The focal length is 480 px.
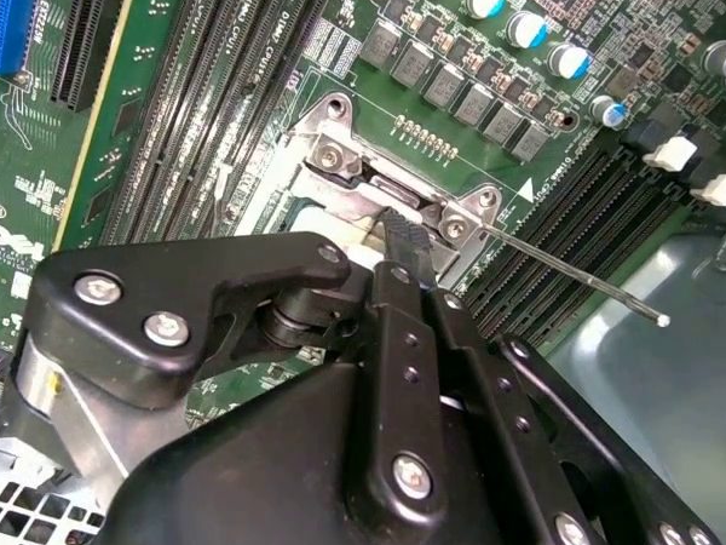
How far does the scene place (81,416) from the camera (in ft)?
0.215

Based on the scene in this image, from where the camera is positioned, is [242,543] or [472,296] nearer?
[242,543]

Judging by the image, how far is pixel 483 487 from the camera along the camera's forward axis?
76 millimetres

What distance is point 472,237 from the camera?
15.9 cm

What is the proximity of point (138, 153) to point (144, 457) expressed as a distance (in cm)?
10.9

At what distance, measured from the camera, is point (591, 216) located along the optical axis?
6.20 inches

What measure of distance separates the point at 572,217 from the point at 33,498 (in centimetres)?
28.9

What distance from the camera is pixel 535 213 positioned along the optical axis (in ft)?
0.521

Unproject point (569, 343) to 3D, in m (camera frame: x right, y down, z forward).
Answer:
(0.080, 0.027, 0.185)

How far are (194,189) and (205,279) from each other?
0.261 ft

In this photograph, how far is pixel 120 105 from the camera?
0.395 ft

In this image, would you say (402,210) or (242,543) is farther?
(402,210)

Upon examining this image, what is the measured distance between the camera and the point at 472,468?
3.12 inches

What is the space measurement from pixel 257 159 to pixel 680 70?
0.411 ft

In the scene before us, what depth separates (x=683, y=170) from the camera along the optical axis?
0.442ft

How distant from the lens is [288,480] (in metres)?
0.061

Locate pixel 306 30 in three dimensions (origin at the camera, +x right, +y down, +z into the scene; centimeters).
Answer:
(-1.5, -6.6, 13.0)

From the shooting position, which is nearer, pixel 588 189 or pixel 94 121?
pixel 94 121

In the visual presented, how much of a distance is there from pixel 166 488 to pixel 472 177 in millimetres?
127

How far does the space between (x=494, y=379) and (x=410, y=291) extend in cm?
3.1

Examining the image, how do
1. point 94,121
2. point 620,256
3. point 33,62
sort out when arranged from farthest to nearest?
point 620,256, point 33,62, point 94,121

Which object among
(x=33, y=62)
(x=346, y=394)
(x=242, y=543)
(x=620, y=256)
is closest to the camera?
(x=242, y=543)

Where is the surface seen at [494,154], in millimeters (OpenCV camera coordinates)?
(41, -36, 149)
